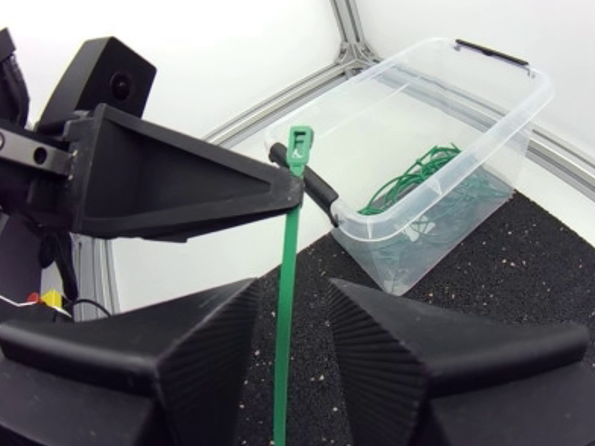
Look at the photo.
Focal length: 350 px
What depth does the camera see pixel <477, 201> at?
Estimated at 34.1 cm.

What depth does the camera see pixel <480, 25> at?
Estimated at 41.5 cm.

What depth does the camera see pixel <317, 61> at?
Estimated at 73.2 cm.

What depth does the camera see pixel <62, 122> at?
Estimated at 13.0 cm.

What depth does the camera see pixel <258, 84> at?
Estimated at 70.3 cm.

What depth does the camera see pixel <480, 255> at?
Estimated at 37.2 cm.

